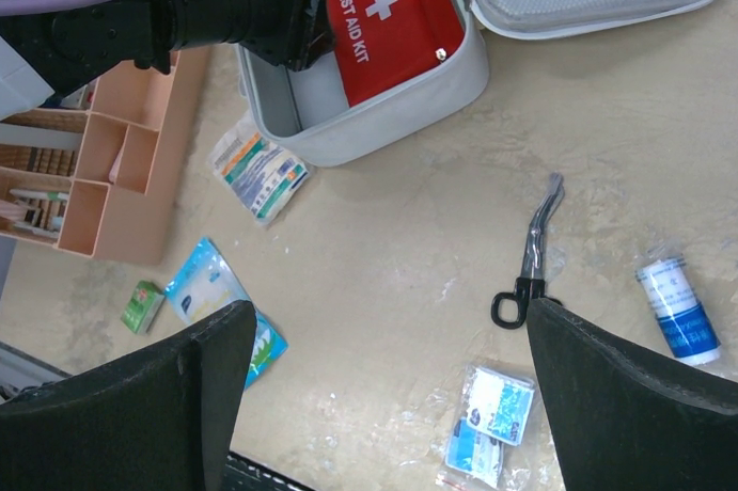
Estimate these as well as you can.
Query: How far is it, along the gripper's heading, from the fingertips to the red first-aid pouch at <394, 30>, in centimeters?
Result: About 39.6 centimeters.
